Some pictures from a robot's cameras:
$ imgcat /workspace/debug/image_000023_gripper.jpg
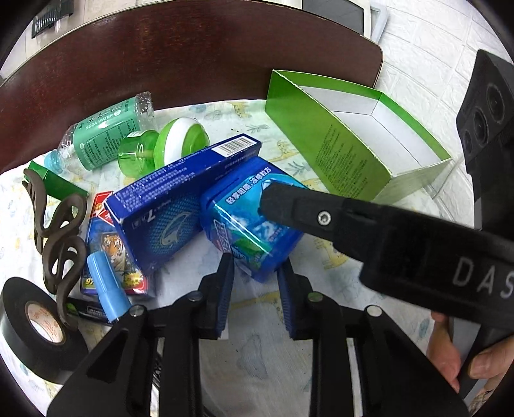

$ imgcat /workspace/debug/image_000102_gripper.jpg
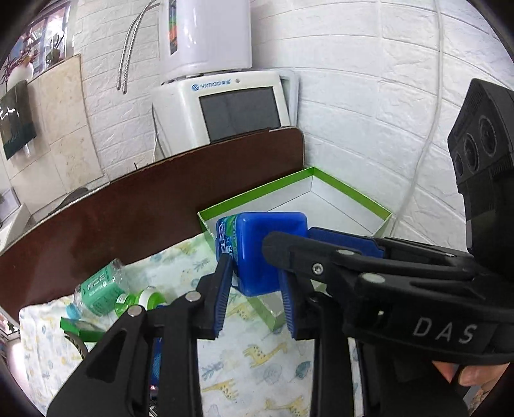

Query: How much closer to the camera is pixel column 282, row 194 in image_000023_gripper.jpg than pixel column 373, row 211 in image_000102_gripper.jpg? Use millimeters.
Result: 242 millimetres
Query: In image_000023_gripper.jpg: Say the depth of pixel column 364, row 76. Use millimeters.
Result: 269 millimetres
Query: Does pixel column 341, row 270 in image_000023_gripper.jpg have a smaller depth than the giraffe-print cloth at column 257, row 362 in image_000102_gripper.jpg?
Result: yes
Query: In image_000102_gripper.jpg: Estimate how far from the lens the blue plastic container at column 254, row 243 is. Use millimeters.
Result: 114 millimetres
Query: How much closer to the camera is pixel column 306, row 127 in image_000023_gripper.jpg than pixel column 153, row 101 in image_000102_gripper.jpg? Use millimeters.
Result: 306 millimetres
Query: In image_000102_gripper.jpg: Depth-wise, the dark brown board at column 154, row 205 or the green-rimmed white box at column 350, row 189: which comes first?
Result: the dark brown board
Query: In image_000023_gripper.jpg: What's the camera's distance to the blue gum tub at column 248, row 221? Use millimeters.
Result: 100 millimetres
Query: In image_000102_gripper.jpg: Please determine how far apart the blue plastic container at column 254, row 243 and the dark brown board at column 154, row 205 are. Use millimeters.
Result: 215 millimetres
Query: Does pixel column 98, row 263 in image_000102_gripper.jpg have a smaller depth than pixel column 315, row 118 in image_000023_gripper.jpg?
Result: no
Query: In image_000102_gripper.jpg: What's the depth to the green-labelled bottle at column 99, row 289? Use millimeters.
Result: 201 millimetres
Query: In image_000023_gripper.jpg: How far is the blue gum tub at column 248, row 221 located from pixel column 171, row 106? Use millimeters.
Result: 200 millimetres
